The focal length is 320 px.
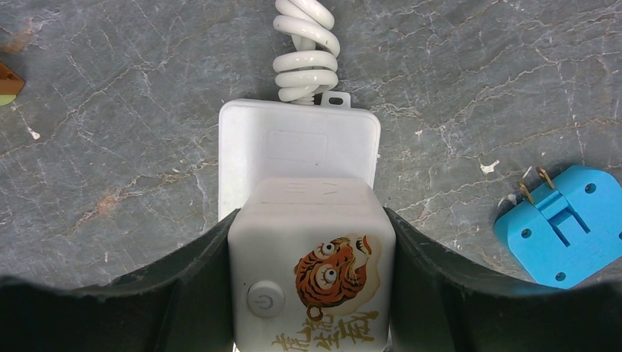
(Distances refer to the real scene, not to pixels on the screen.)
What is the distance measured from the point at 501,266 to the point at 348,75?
0.151 metres

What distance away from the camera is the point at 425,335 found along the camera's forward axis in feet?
0.281

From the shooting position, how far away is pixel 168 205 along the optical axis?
199 mm

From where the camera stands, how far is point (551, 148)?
179 millimetres

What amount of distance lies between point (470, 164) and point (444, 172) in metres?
0.015

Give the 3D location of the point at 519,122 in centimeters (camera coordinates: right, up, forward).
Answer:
(11.7, 3.0, 17.6)

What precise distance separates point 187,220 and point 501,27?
209 mm

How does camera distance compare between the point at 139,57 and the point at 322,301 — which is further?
the point at 139,57

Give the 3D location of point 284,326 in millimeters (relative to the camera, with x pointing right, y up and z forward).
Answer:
(-9, -51, 109)

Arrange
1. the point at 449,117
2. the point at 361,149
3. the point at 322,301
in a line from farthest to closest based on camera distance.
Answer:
the point at 449,117 → the point at 361,149 → the point at 322,301

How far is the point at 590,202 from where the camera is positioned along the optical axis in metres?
0.169

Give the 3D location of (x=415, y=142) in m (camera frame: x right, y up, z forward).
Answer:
(0.059, 0.019, 0.182)

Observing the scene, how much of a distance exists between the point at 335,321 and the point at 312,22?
4.97 inches

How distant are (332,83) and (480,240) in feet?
0.431

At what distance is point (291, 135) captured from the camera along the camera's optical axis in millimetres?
155

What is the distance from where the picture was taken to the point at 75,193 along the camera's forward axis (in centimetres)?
20.0

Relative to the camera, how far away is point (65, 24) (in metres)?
0.176

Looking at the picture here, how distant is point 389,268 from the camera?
0.107 m

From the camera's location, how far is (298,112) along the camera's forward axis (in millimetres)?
153

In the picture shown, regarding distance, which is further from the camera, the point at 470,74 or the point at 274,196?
the point at 470,74

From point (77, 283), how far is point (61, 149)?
0.091m

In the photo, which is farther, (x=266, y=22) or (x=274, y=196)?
(x=266, y=22)

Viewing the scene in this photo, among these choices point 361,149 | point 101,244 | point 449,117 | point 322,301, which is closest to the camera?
point 322,301
